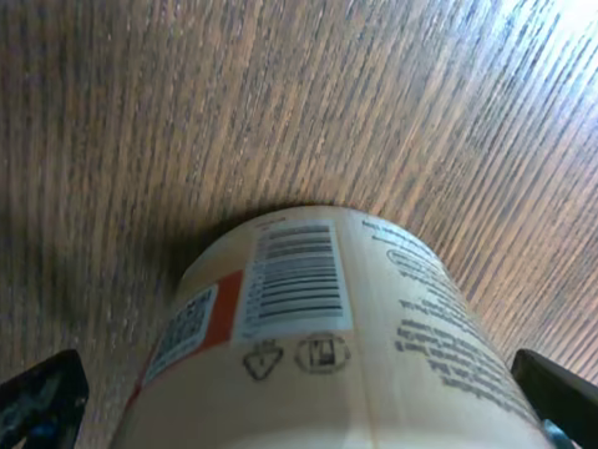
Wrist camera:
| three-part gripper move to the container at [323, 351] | 0.3 cm to the right / 3.6 cm up / 3.3 cm back |
